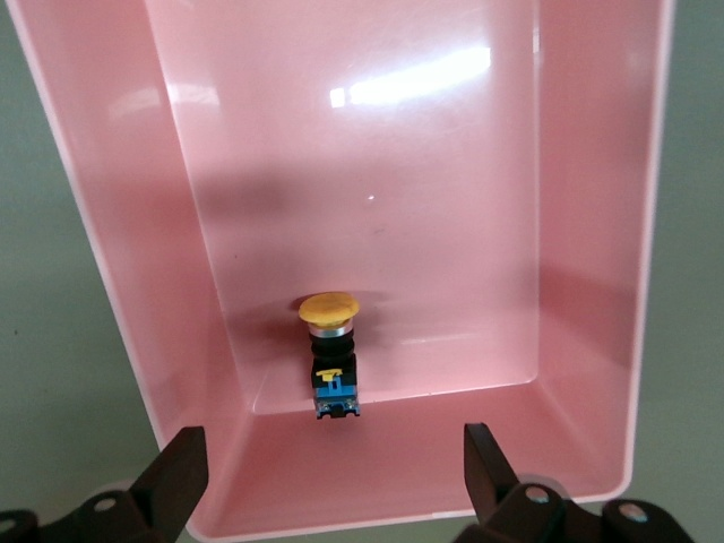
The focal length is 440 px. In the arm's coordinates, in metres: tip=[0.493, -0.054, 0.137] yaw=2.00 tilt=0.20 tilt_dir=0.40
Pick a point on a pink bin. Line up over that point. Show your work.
Pink bin: at (444, 161)
Going straight down, the gripper lands at: (345, 315)
Error right in the image ≈ 0.062 m
Error up in the image ≈ 0.089 m
Image right, in the arm's axes = (cos(yaw), sin(yaw)) = (cos(2.00), sin(2.00)) = (-0.416, 0.909)
Image up, in the arm's axes = (-sin(yaw), cos(yaw)) = (-0.909, -0.416)
Move = error right × image right + error up × image up = 0.062 × (-0.416, 0.909) + 0.089 × (-0.909, -0.416) = (-0.107, 0.019) m
Target = tip + move = (0.493, -0.054) + (-0.107, 0.019) = (0.386, -0.035) m
Length of the move = √((-0.107)² + 0.019²) = 0.109 m
Lined up before the move (within 0.02 m)? 0.109 ≥ 0.02, so no
